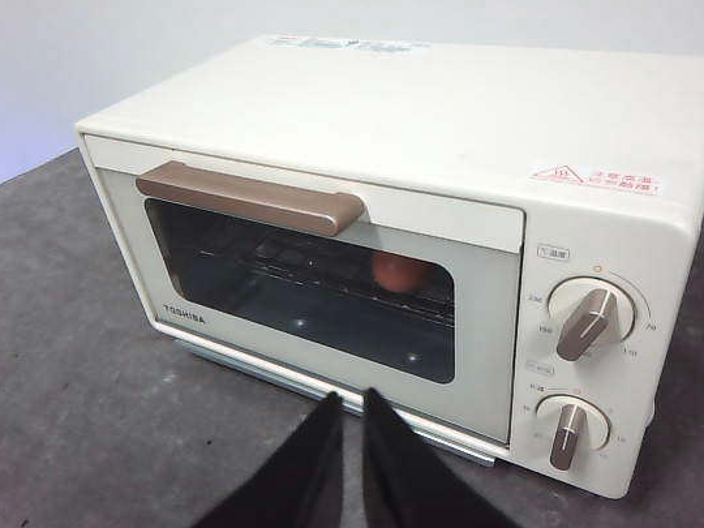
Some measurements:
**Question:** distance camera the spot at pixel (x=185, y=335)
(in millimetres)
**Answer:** 466 mm

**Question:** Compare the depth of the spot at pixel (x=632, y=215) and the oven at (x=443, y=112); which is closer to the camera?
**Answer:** the spot at pixel (x=632, y=215)

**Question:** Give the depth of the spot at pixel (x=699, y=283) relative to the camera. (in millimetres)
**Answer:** 508 mm

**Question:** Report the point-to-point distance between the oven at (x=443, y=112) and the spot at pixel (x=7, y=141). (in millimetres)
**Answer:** 1068 mm

